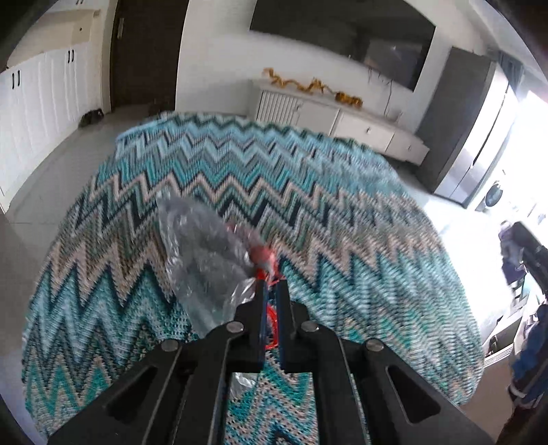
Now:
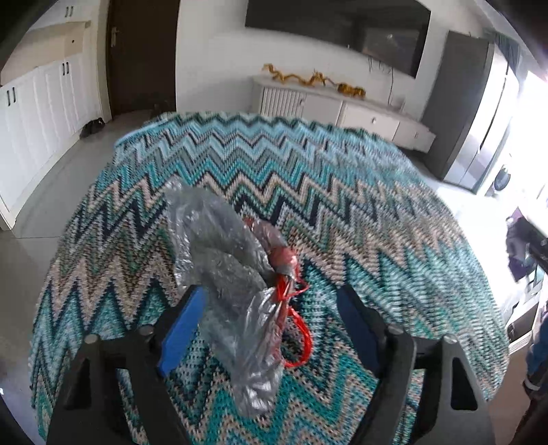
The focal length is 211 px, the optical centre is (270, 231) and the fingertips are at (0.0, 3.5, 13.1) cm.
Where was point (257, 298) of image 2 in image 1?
[240, 286]
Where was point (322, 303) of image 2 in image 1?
[293, 294]
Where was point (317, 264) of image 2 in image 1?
[292, 260]
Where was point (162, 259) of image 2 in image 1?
[155, 247]
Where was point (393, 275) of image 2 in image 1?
[364, 276]
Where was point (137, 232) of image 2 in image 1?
[134, 222]
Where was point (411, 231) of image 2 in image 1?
[387, 238]
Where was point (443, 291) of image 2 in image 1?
[414, 294]
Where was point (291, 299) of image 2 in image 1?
[268, 289]
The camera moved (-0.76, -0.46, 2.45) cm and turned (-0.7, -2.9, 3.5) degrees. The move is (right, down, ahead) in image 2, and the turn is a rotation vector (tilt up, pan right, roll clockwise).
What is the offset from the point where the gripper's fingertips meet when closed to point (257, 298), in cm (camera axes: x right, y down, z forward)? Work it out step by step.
Match in image 1: (240, 286)
Lens distortion: too large to triangulate
Depth by eye ≈ 12.5 cm
Right of the camera ≈ -0.8 cm
Down from the camera ≈ 4.2 cm
Offset = (right, down, depth) - fingertips = (-0.8, 4.2, 12.5) - (0.0, 3.5, 13.1) = (-0.8, 0.7, -0.6) cm
Between the fingers? yes
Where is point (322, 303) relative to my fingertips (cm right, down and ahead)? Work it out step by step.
Match in image 1: (293, 294)
Lens distortion: too large to triangulate
Depth by eye ≈ 15.8 cm
Right of the camera ≈ 4.1 cm
Down from the camera ≈ 5.8 cm
Offset = (right, down, depth) - fingertips = (4.1, 5.8, 15.8) - (0.0, 3.5, 13.1) = (4.1, 2.3, 2.7) cm
Between the fingers? no
